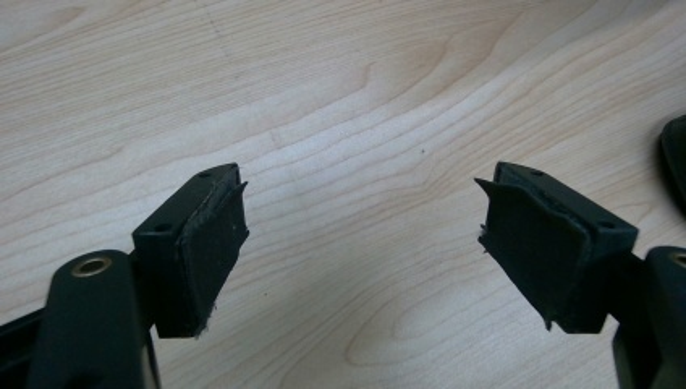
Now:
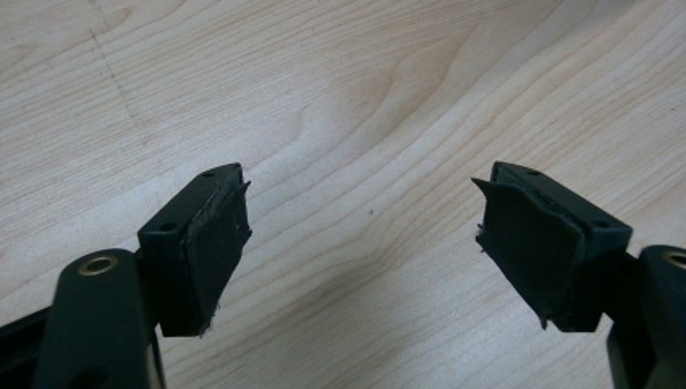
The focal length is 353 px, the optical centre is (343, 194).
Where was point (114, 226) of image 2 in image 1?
[209, 138]
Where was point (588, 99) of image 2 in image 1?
[614, 83]
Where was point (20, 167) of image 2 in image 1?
[135, 85]
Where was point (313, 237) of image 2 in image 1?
[373, 166]
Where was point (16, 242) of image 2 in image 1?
[131, 142]
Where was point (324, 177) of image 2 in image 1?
[385, 120]
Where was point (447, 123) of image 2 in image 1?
[490, 89]
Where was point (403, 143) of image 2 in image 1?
[452, 101]
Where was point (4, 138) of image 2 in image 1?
[123, 62]
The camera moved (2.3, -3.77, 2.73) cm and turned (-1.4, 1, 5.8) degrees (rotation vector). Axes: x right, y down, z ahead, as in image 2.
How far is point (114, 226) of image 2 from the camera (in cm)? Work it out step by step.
Same point in image 1: (209, 138)
Lens distortion: small
Without the rotation = (209, 138) rotated by (1.4, -1, -5.8) degrees = (196, 143)
Parallax in y = 143 − 226 = -83 px
Pixels from centre = 143 − 194 = -51 px
Depth = (focal length × move down − pixels from centre × move ahead) / parallax = (353 × (-3.77) − (-51) × 2.73) / (-83) = (-1330.81 − (-139.23)) / (-83) = -1191.58 / (-83) = 14.4 cm
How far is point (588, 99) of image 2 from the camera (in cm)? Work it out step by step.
Same point in image 1: (614, 83)
Lens distortion: small
Without the rotation = (614, 83) rotated by (1.4, -1, -5.8) degrees = (594, 48)
Parallax in y = 48 − 99 = -51 px
Pixels from centre = 48 − 194 = -146 px
Depth = (focal length × move down − pixels from centre × move ahead) / parallax = (353 × (-3.77) − (-146) × 2.73) / (-51) = (-1330.81 − (-398.58)) / (-51) = -932.23 / (-51) = 18.3 cm
